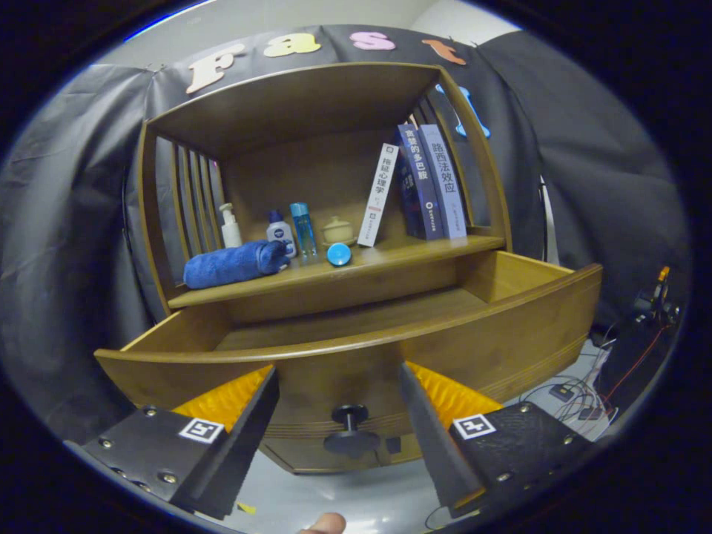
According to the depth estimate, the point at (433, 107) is 38.4 centimetres from the camera.
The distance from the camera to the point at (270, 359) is 13.5 centimetres.
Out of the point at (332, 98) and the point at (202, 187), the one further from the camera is the point at (202, 187).
